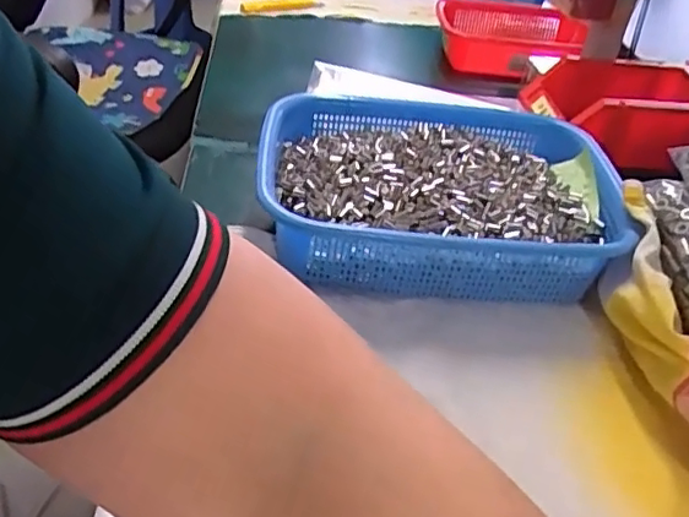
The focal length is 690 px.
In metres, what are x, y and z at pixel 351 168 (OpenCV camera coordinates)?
(0.005, -0.073, 0.553)

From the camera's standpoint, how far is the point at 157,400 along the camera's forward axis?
0.568 feet

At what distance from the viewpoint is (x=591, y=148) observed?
23.62 inches

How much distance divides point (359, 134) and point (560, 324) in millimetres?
248

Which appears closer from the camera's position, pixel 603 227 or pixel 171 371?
pixel 171 371

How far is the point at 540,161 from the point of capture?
0.607 m

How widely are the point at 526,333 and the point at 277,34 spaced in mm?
786

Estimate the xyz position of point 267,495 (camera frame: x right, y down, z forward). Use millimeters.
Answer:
(-19, 60, 174)

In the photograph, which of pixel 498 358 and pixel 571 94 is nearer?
pixel 498 358

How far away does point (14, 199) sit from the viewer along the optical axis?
0.175m

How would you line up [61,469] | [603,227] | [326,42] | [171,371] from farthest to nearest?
[326,42] > [603,227] > [61,469] > [171,371]

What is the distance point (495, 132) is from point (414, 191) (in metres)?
0.142

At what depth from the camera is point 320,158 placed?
569mm

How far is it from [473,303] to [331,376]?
362mm

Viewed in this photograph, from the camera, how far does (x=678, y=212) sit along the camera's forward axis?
0.482 metres

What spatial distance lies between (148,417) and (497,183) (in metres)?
0.437

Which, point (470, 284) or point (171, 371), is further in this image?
point (470, 284)

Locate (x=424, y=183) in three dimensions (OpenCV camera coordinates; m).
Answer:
(0.063, -0.059, 0.541)

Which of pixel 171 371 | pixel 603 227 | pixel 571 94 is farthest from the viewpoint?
pixel 571 94

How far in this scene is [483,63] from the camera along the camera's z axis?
0.917 metres

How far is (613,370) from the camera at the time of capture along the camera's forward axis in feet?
1.584

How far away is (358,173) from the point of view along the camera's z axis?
54.7 cm

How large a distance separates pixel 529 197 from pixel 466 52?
1.426 ft
